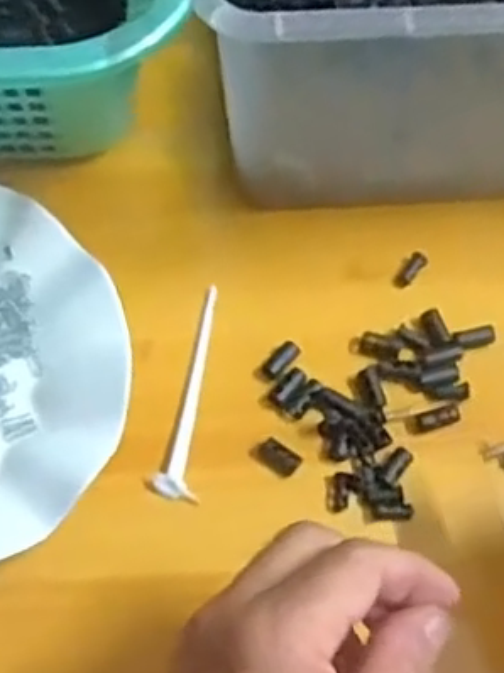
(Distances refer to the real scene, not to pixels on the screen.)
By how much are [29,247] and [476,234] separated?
8.28 inches

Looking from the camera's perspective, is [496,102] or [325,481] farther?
[496,102]

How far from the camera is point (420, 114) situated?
18.89 inches

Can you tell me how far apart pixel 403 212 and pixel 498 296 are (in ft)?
0.211

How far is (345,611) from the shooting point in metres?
0.281

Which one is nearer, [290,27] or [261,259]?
[290,27]

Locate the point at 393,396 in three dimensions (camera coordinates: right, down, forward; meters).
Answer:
(0.062, 0.027, 0.431)

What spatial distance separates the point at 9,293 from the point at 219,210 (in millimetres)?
115

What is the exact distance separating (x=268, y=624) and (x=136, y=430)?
16.4cm

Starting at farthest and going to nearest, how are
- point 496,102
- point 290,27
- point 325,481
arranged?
1. point 496,102
2. point 325,481
3. point 290,27

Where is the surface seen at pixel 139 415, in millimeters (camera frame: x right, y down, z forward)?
(-50, 35, 422)

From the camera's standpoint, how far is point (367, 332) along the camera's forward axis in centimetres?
44.7

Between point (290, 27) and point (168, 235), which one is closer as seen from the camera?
point (290, 27)

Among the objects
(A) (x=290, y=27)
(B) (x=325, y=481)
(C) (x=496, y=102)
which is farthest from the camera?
(C) (x=496, y=102)

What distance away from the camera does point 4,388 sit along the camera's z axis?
0.420 meters

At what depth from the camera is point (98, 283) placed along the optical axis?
426mm

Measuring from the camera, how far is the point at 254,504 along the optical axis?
0.410 meters

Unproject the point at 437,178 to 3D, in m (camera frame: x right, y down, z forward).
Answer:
(0.089, -0.075, 0.484)

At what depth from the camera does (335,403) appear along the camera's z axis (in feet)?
1.393

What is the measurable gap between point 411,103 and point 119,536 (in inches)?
9.74

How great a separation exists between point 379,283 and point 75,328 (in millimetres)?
145

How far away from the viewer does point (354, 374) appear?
0.436m

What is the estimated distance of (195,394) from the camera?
0.428m
